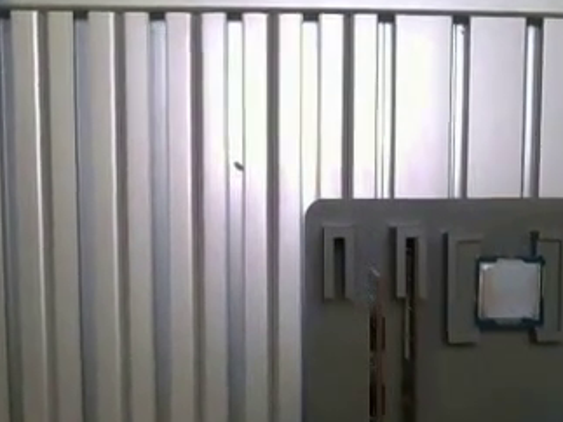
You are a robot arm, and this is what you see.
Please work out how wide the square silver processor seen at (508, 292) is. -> 33 millimeters.
